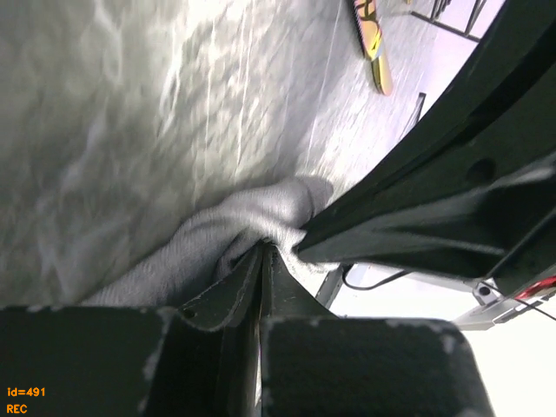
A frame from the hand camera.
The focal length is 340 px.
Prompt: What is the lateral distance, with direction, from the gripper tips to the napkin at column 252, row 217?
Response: Left: 0.3 cm

